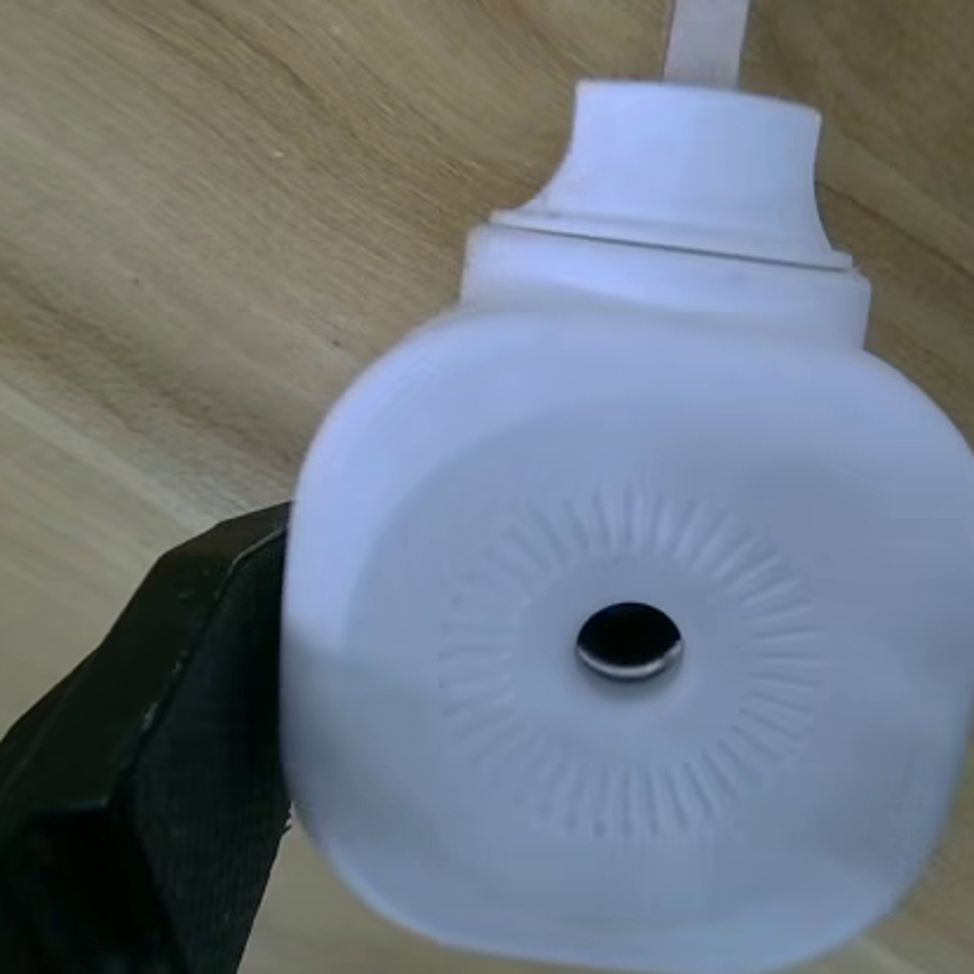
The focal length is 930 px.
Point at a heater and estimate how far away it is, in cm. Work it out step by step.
Position in the image: (637, 660)
Endpoints: (337, 407), (973, 458)
Span in the image = √((973 − 337)² + (458 − 407)²) = 638 px
Actual span ≈ 5.1 cm
Depth = focal length × actual span ÷ span in the image = 930 × 5.1 ÷ 638 = 7.4 cm
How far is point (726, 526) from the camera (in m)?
0.072
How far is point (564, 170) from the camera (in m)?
0.080
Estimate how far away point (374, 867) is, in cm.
7.6
